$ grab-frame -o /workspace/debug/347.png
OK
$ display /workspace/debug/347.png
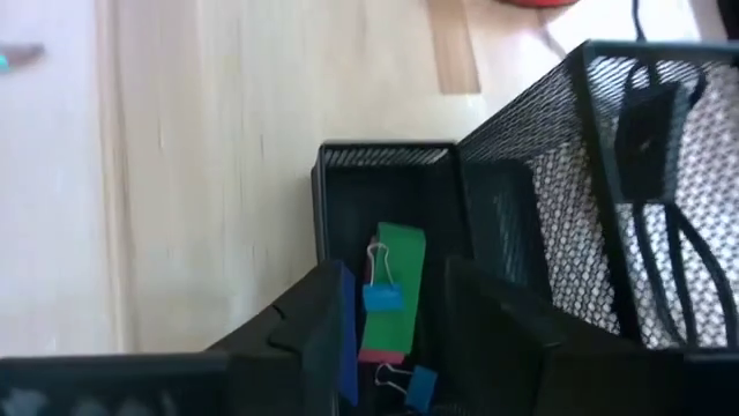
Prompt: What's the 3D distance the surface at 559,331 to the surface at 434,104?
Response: roughly 13.7 cm

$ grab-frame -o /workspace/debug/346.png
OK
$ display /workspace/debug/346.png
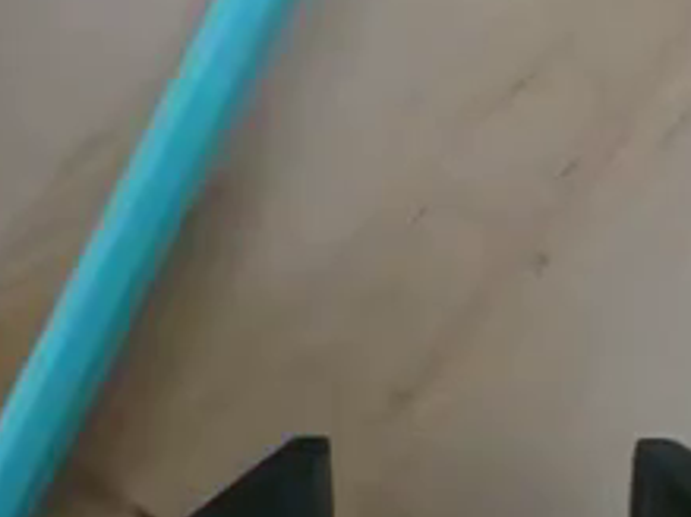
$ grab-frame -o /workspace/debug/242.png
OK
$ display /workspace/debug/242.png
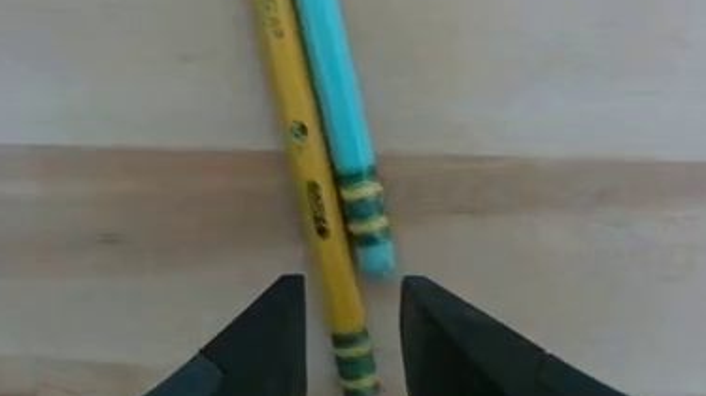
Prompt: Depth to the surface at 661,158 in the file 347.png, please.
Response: roughly 17.8 cm

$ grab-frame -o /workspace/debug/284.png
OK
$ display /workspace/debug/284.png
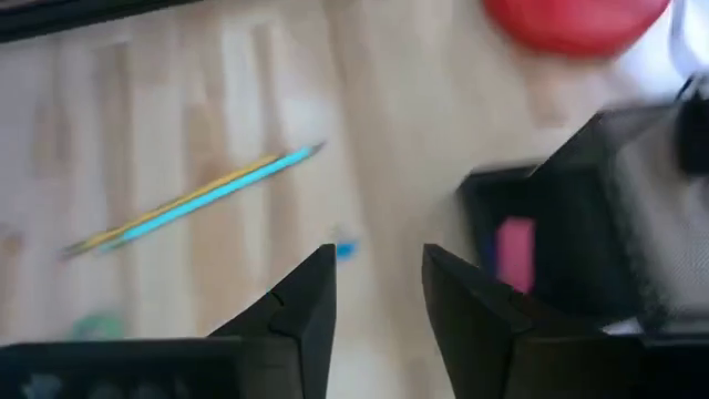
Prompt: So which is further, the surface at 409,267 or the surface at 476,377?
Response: the surface at 409,267

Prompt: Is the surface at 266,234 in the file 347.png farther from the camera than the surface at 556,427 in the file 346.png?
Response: yes

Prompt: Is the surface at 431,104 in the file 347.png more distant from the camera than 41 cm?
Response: no

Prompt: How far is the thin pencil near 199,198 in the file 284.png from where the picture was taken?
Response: roughly 28.2 cm

